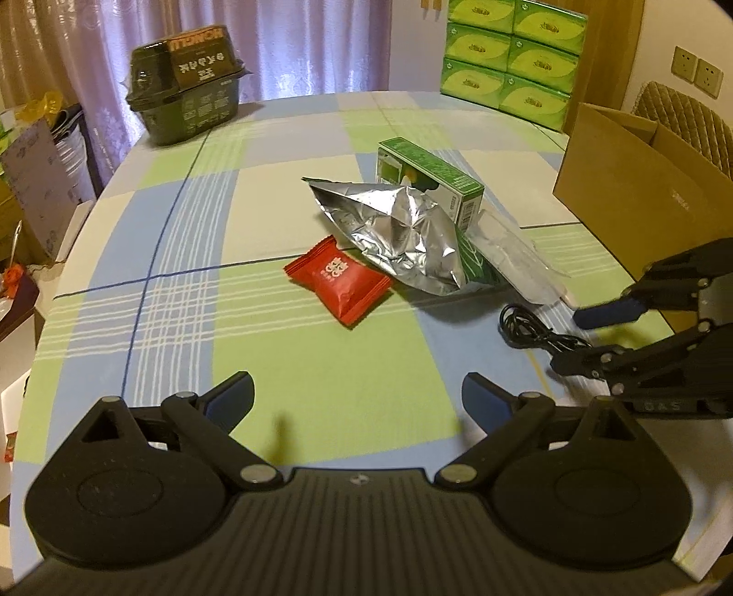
How far does the spot at pixel column 483, row 434 lie from the point of view of this shot?
183 mm

in the picture how much farther away the spot at pixel column 426, row 81 is than the spot at pixel column 460, row 128
494 mm

Given the spot at pixel column 114, row 177 and the spot at pixel column 270, row 253, return the one closer to the camera.
The spot at pixel column 270, row 253

For the log: distance between the spot at pixel column 441, row 156 and the spot at pixel column 270, row 253?
263 mm

